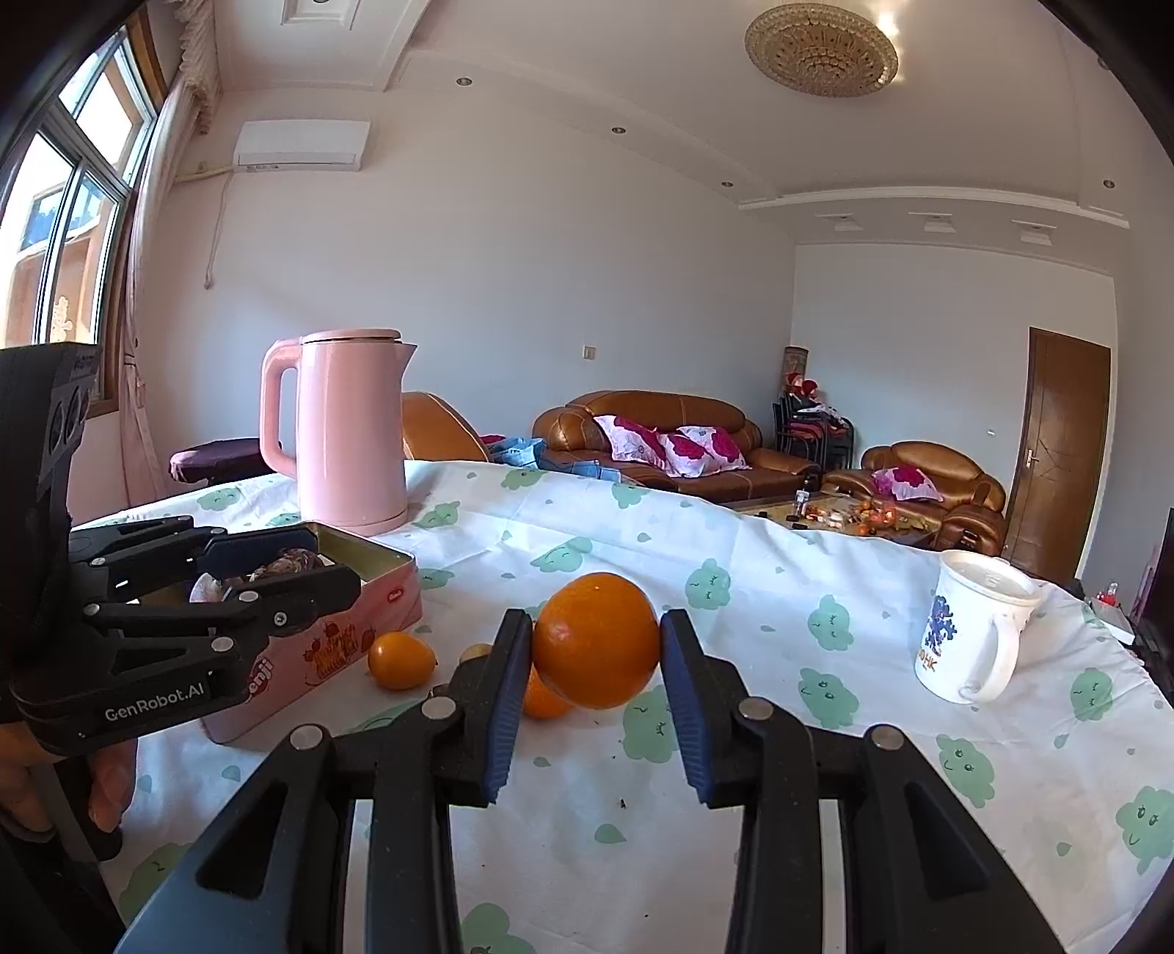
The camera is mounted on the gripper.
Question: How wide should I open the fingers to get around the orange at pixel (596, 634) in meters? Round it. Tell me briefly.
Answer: I'd estimate 0.03m.

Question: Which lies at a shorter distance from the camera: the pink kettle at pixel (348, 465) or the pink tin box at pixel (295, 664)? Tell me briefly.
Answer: The pink tin box is the nearer one.

